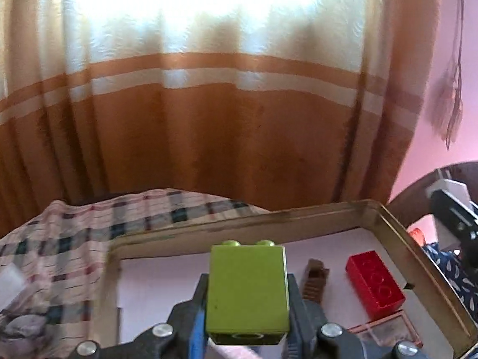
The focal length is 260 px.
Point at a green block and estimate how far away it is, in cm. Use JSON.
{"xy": [248, 294], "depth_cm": 9.2}
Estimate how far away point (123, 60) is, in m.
0.381
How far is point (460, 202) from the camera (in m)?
0.119
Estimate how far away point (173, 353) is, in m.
0.069
